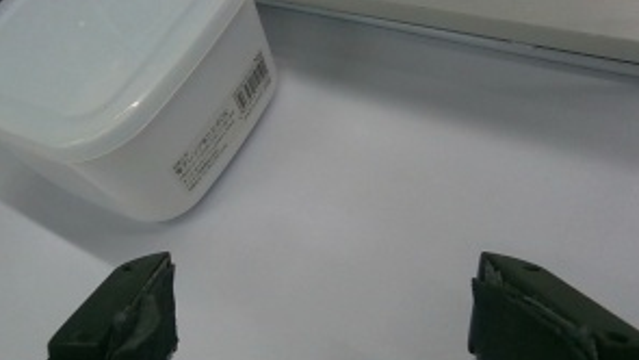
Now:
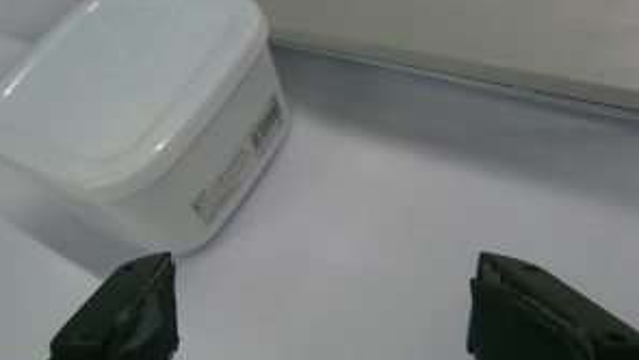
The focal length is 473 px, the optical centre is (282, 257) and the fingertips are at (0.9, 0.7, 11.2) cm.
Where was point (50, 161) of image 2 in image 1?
[21, 121]
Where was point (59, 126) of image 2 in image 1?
[31, 85]
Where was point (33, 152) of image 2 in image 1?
[3, 112]
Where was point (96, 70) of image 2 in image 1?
[70, 25]
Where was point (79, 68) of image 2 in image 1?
[52, 23]
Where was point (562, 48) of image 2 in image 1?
out of view
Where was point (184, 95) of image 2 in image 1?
[162, 48]
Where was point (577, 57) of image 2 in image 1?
[580, 8]
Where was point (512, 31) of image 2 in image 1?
out of view
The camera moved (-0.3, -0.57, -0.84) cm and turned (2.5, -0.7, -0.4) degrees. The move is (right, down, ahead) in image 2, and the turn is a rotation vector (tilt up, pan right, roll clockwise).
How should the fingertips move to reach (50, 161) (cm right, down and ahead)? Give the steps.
Match in image 1: (21, 121)
Lens distortion: small
Without the rotation = (21, 121) rotated by (-2.5, 0.7, 0.4) degrees = (32, 142)
Disparity in y = 142 - 161 = -19 px
Pixels from centre = 142 - 257 = -115 px
Depth = (focal length * move down - pixels from centre * move ahead) / disparity = (473 * (-0.57) - (-115) * (-0.84)) / (-19) = (-269.61 - 96.6) / (-19) = -366.21 / (-19) = 19.3 cm
Right of the camera = (x - centre x) * depth / focal length = (50 - 282) * 19.3 / 473 = -9.5 cm
Down from the camera = (y - centre y) * depth / focal length = (161 - 257) * 19.3 / 473 = -3.9 cm
From the fingertips = (right, down, depth) - fingertips = (-9.5, -3.9, 19.3) - (0.9, 0.7, 11.2) = (-10.4, -4.6, 8.1) cm
Would closing now pinch that exact spot? no
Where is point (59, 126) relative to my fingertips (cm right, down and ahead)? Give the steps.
Match in image 1: (31, 85)
Lens distortion: small
Without the rotation = (31, 85) rotated by (-2.5, 0.7, 0.4) degrees = (43, 107)
Disparity in y = 107 - 126 = -19 px
Pixels from centre = 107 - 257 = -150 px
Depth = (focal length * move down - pixels from centre * move ahead) / disparity = (473 * (-0.57) - (-150) * (-0.84)) / (-19) = (-269.61 - 126) / (-19) = -395.61 / (-19) = 20.8 cm
Right of the camera = (x - centre x) * depth / focal length = (59 - 282) * 20.8 / 473 = -9.8 cm
Down from the camera = (y - centre y) * depth / focal length = (126 - 257) * 20.8 / 473 = -5.8 cm
From the fingertips = (right, down, depth) - fingertips = (-9.8, -5.8, 20.8) - (0.9, 0.7, 11.2) = (-10.7, -6.5, 9.6) cm
Would closing now pinch that exact spot? no
